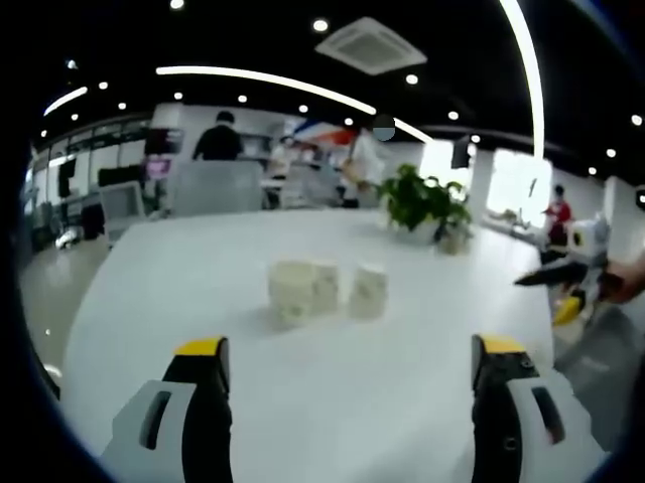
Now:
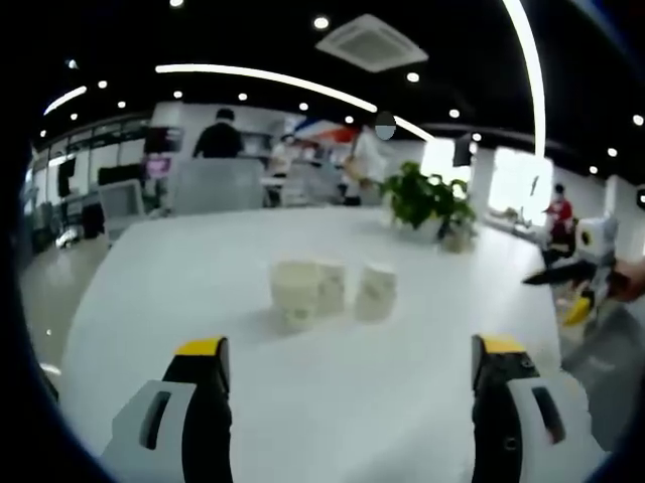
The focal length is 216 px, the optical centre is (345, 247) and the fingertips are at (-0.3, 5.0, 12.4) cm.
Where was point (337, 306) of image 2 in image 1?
[331, 305]
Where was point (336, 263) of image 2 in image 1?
[330, 263]
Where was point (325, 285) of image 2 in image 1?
[318, 284]
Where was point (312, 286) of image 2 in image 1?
[306, 285]
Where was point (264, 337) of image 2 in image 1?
[262, 334]
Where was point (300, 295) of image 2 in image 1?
[295, 293]
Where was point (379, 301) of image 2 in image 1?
[370, 300]
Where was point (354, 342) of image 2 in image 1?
[346, 339]
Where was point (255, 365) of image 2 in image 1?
[253, 361]
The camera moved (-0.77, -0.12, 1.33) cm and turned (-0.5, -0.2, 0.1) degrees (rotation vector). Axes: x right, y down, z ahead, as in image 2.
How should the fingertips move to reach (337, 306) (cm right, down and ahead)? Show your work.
In image 1: (331, 305)
Lens distortion: small
Corrected for the turn = (331, 305) rotated by (0.5, 0.2, -0.1) degrees = (332, 303)
Shift in x = 332 - 337 = -5 px, too small to triangulate
Estimated depth ≈ 33.8 cm
Right of the camera ≈ -1.4 cm
Down from the camera ≈ 9.4 cm
Offset = (right, down, depth) - fingertips = (-1.4, 9.4, 33.8) - (-0.3, 5.0, 12.4) = (-1.1, 4.4, 21.4) cm
Between the fingers? no
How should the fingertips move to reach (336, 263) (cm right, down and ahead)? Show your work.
In image 1: (330, 263)
Lens distortion: small
Corrected for the turn = (330, 263) rotated by (0.5, 0.2, -0.1) degrees = (331, 261)
Shift in x = 331 - 336 = -5 px, too small to triangulate
Estimated depth ≈ 31.9 cm
Right of the camera = (x - centre x) · depth / focal length = (336 - 345) · 31.9 / 216 = -1.3 cm
Down from the camera = (y - centre y) · depth / focal length = (263 - 247) · 31.9 / 216 = 2.4 cm
Offset = (right, down, depth) - fingertips = (-1.3, 2.4, 31.9) - (-0.3, 5.0, 12.4) = (-1.0, -2.6, 19.5) cm
Between the fingers? no
